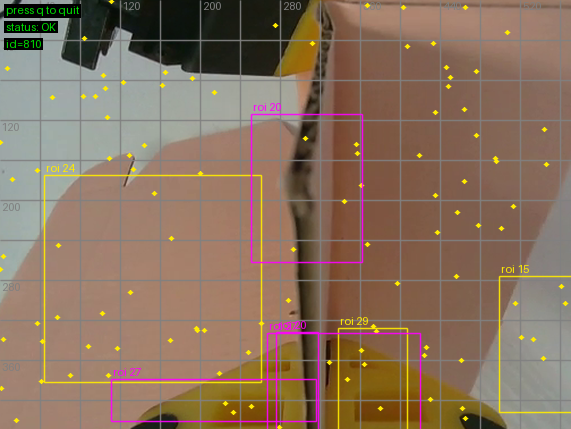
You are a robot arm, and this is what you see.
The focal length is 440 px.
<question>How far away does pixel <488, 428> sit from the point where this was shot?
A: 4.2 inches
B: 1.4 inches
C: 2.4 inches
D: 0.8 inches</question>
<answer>C</answer>
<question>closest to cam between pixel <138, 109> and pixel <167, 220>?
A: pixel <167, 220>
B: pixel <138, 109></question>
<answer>A</answer>
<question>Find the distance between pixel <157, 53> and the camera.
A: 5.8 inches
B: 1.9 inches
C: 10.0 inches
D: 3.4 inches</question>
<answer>A</answer>
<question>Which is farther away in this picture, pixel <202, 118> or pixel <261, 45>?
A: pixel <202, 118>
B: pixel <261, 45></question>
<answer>A</answer>
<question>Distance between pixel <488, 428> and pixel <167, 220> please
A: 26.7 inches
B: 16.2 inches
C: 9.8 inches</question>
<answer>C</answer>
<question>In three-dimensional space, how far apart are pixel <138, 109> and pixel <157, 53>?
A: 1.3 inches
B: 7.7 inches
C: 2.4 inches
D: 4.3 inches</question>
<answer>B</answer>
